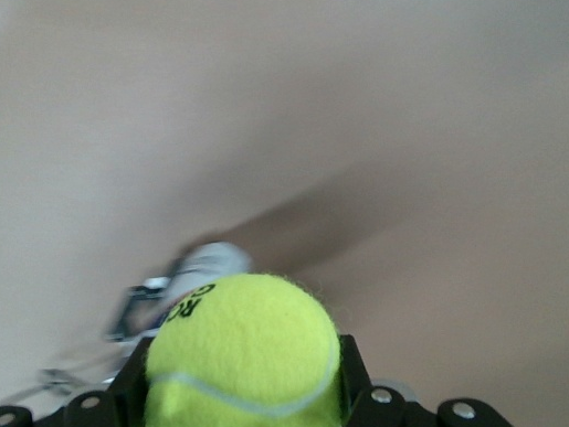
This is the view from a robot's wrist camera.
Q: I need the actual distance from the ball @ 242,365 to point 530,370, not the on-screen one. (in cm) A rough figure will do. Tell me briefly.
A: Around 52 cm.
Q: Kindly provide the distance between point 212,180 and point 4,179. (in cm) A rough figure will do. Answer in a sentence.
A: My estimate is 24 cm.
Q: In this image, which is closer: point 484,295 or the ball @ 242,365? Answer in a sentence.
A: The ball @ 242,365 is the nearer one.
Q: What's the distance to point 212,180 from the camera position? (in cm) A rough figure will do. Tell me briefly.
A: Depth: 46 cm.
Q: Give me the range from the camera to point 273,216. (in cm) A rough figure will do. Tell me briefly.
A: Depth: 47 cm.
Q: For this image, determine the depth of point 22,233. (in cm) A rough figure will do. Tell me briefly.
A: Close to 51 cm.
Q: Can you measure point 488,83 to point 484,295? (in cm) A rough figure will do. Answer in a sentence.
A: The distance is about 23 cm.
